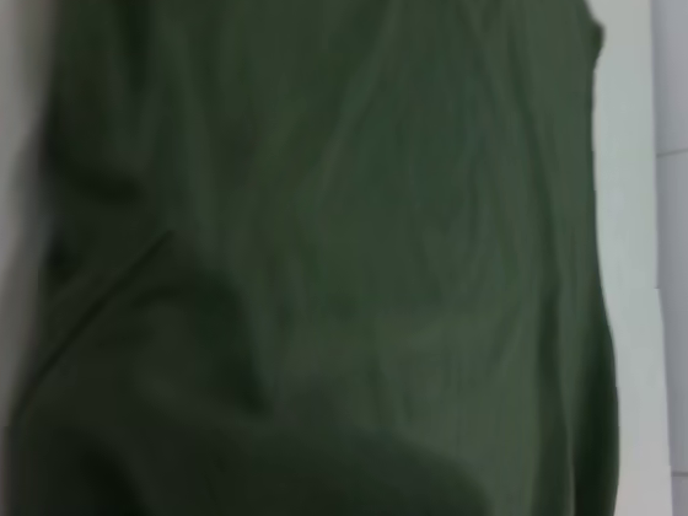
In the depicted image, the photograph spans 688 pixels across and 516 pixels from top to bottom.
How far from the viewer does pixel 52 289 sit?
159 millimetres

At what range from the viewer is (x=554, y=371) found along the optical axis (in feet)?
1.445

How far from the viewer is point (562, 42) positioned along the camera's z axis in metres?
0.545

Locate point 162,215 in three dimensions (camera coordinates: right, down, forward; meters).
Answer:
(-0.041, -0.010, 0.171)

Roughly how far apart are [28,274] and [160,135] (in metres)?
0.043

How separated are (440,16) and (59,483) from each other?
276mm

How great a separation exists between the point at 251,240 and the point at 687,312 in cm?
76.6

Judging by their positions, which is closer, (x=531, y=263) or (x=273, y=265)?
(x=273, y=265)

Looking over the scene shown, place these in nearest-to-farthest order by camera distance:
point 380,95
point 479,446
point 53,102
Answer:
1. point 53,102
2. point 380,95
3. point 479,446

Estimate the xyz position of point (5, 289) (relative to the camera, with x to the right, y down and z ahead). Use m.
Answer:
(-0.068, 0.006, 0.151)

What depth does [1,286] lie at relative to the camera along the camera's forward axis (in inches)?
5.93

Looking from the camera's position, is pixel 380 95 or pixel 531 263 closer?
pixel 380 95

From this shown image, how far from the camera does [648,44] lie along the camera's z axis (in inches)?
36.99

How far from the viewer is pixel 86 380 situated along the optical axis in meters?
0.156

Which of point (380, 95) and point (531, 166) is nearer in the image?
point (380, 95)

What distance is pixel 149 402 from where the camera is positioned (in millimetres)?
158

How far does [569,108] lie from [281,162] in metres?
0.376

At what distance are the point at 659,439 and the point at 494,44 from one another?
50.0 centimetres

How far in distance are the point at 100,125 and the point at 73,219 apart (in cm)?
2.1

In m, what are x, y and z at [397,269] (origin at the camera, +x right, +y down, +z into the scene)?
(0.021, 0.005, 0.294)

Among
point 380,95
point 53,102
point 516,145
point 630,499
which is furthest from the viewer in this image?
point 630,499

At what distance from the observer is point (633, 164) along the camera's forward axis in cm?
79.0

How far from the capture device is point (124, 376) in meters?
0.158
